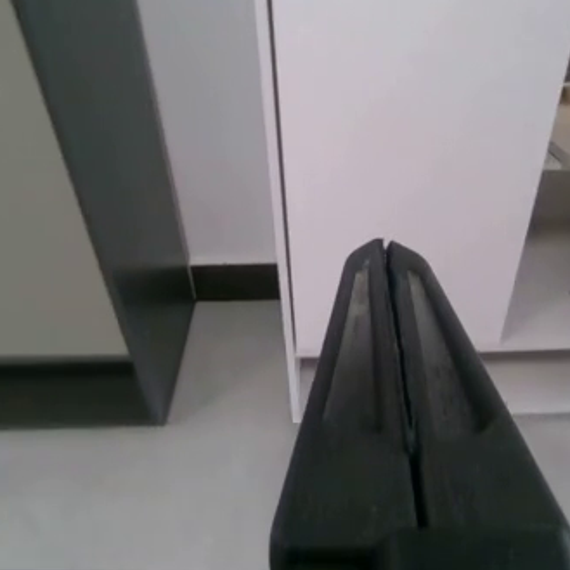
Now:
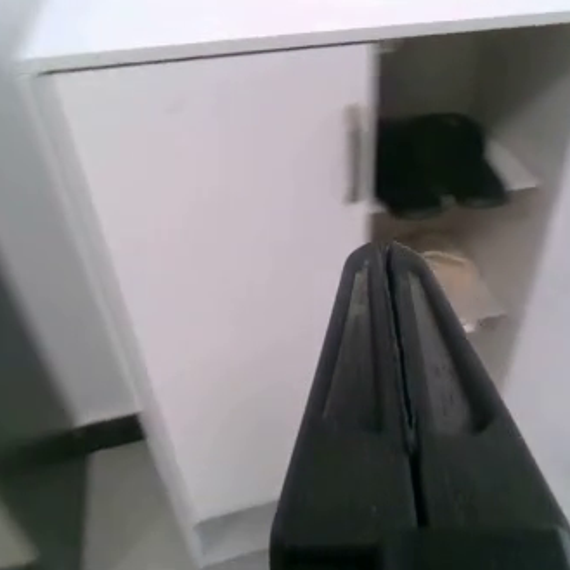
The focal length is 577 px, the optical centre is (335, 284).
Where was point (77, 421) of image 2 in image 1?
[191, 260]
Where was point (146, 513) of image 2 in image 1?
[246, 366]
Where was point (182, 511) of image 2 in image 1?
[292, 334]
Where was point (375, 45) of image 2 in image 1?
out of view
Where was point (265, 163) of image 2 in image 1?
out of view
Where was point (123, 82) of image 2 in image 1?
out of view
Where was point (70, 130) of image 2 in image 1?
out of view
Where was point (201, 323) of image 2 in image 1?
[365, 30]
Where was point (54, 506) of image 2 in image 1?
[156, 319]
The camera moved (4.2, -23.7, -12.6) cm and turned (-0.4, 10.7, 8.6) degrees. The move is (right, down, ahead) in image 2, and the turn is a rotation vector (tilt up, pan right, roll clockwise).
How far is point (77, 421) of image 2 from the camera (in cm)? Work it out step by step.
Match in image 1: (191, 260)
Lens distortion: small
With the camera's turn undone = (191, 260) rotated by (0.4, -10.7, -8.6) degrees = (67, 286)
Shift in y = 286 − 421 = -135 px
Pixels from centre = 286 − 284 = 2 px
Depth = (focal length × move down − pixels from centre × move ahead) / shift = (577 × (-23.7) − 2 × (-12.6)) / (-135) = (-13674.9 − (-25.2)) / (-135) = -13649.7 / (-135) = 101.1 cm
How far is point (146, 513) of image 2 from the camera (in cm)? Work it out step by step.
Match in image 1: (246, 366)
Lens distortion: small
With the camera's turn undone = (246, 366) rotated by (0.4, -10.7, -8.6) degrees = (146, 387)
Shift in y = 387 − 513 = -126 px
Pixels from centre = 387 − 284 = 103 px
Depth = (focal length × move down − pixels from centre × move ahead) / shift = (577 × (-23.7) − 103 × (-12.6)) / (-126) = (-13674.9 − (-1297.8)) / (-126) = -12377.1 / (-126) = 98.2 cm
